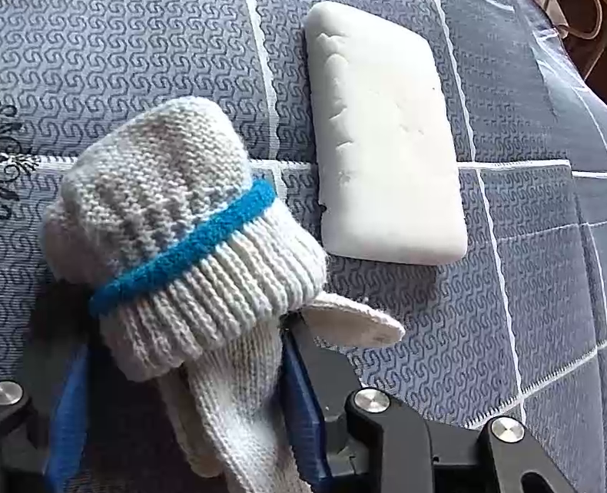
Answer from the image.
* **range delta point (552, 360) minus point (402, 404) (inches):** 4.7
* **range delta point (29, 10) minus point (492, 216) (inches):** -3.3
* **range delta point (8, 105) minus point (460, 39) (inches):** -4.2
